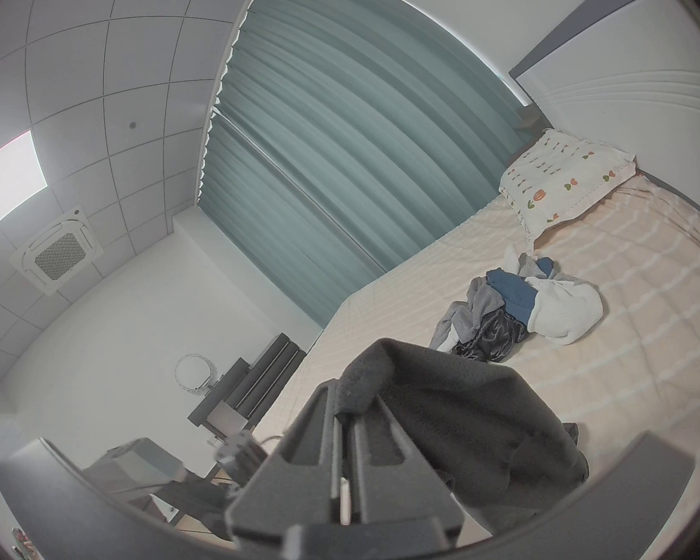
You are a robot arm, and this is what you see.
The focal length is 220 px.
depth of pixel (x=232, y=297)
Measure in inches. Around 119.4 in
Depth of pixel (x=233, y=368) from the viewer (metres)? Around 2.425 m
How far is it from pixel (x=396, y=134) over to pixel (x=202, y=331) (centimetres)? Around 326.2 cm
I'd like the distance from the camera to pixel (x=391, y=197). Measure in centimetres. Around 167.8 cm
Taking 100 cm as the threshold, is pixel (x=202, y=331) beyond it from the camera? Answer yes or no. Yes
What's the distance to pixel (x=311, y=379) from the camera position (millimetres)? Around 1211 mm
